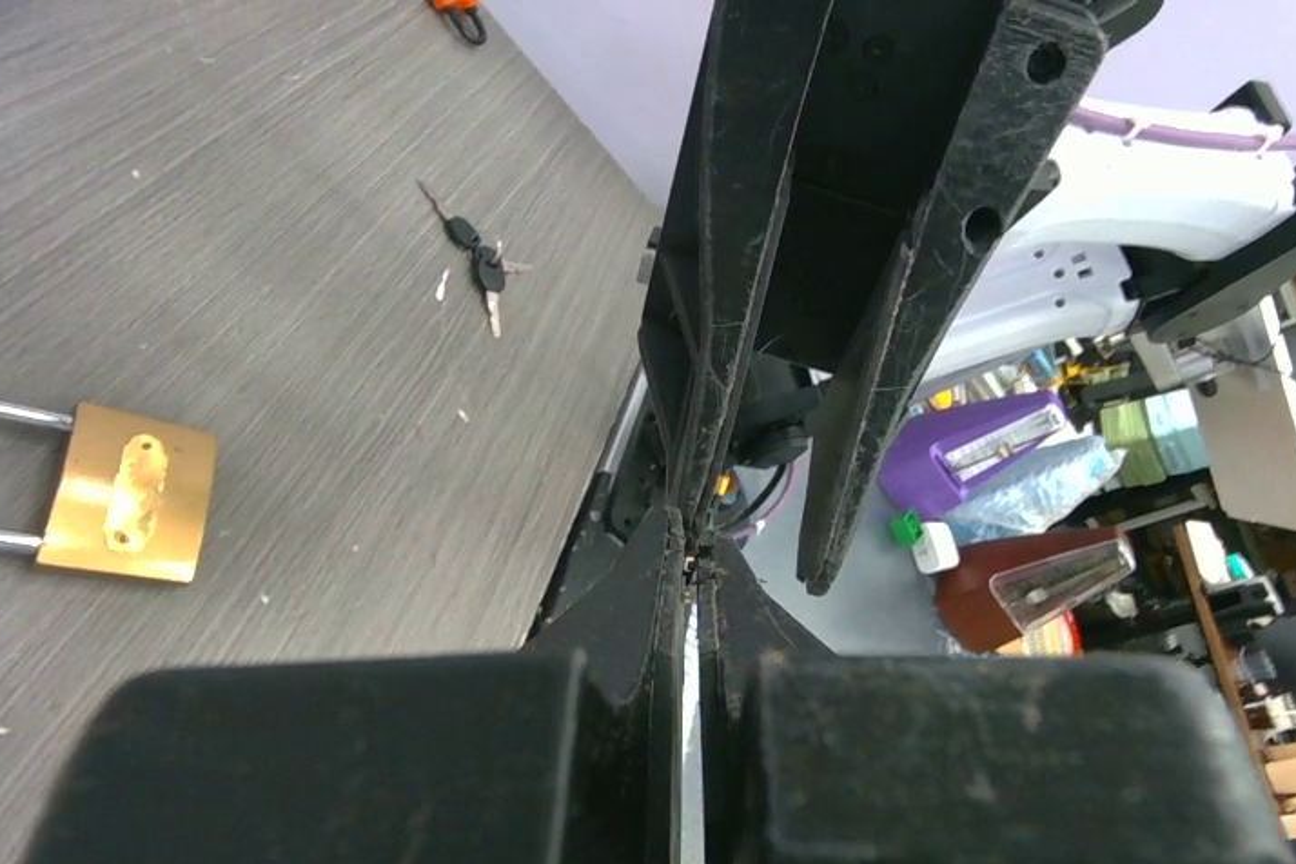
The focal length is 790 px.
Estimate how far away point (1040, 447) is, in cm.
92.6
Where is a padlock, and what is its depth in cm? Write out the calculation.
Position in the image: (137, 480)
Endpoints: (62, 566), (82, 404)
Size in pixels = sqrt((82 - 62)^2 + (566 - 404)^2) = 163 px
Real size ≈ 6.4 cm
Depth = focal length * real size / size in pixels = 790 * 6.4 / 163 = 31.0 cm
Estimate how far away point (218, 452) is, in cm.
33.6
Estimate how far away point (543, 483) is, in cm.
49.8
